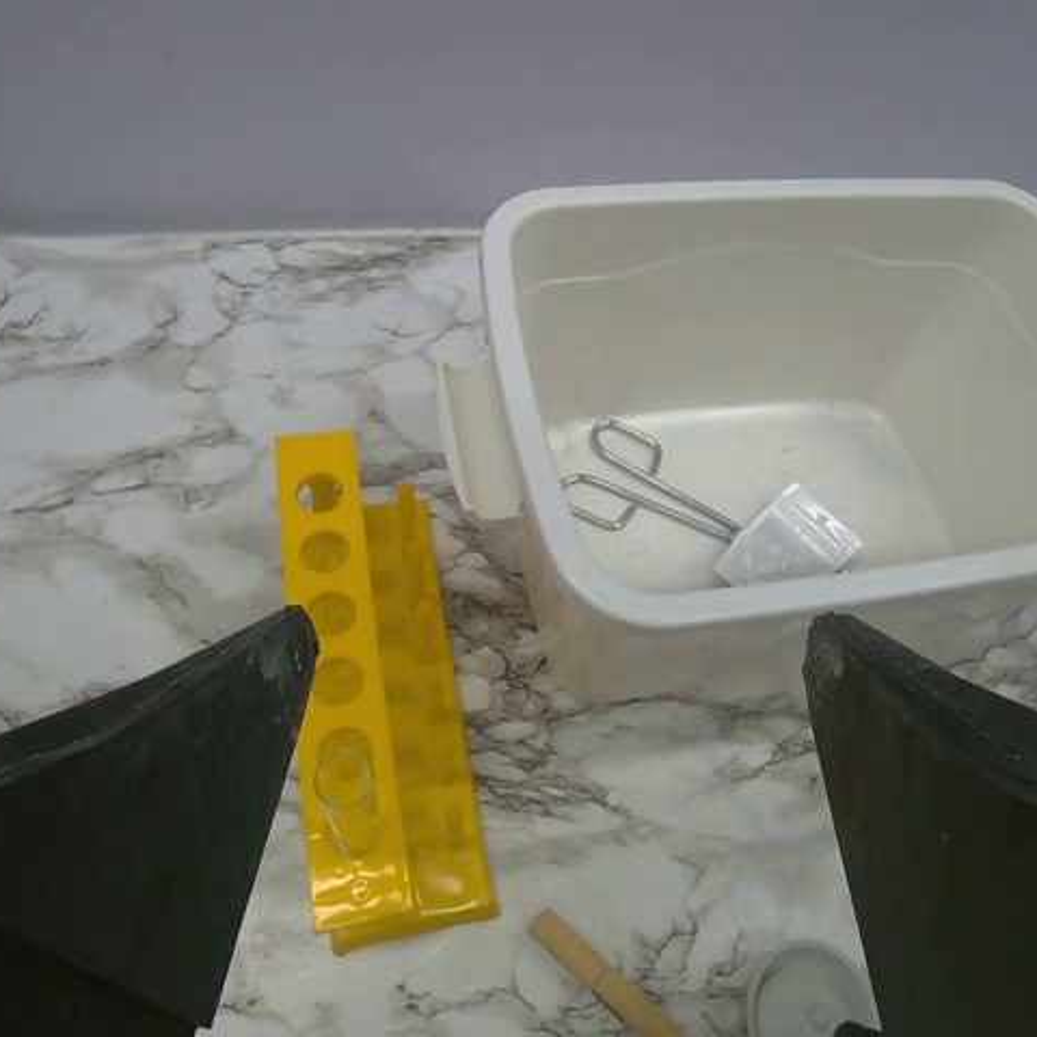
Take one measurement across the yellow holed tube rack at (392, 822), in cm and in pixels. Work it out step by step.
Real size ≈ 24.3 cm
Edge pixels: (322, 435), (408, 933)
Apparent size = √((408 − 322)² + (933 − 435)²) = 505 px
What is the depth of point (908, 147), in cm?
63.2
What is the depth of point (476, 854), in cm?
41.5
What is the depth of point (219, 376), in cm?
53.5
